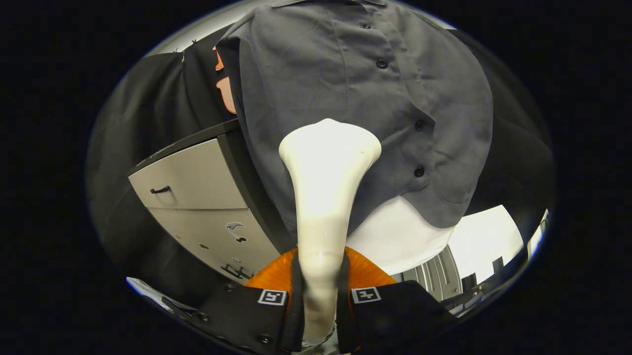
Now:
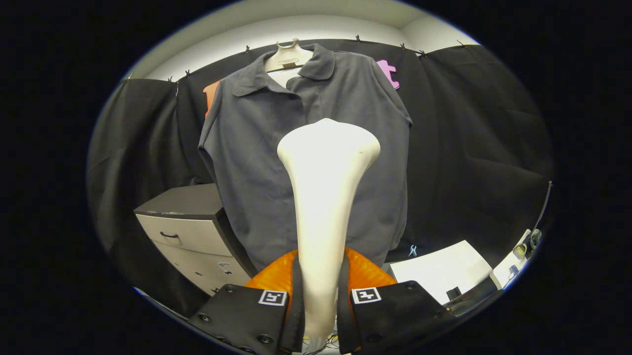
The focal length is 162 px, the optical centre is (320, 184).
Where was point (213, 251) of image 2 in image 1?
[220, 204]
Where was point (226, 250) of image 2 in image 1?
[239, 198]
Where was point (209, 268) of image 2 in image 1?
[216, 236]
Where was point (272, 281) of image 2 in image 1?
on the gripper
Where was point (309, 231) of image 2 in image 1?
moved
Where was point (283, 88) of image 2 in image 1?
out of view
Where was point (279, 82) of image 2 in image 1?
out of view
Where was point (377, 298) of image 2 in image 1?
on the gripper
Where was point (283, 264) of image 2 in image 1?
on the gripper
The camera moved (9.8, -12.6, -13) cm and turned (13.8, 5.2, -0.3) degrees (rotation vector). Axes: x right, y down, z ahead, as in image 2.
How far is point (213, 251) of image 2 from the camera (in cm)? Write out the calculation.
Match in image 1: (220, 204)
Lens distortion: too large to triangulate
Depth by eye: about 37.2 cm
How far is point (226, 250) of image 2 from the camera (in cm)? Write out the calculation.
Match in image 1: (239, 198)
Lens distortion: too large to triangulate
Depth by eye: about 36.7 cm
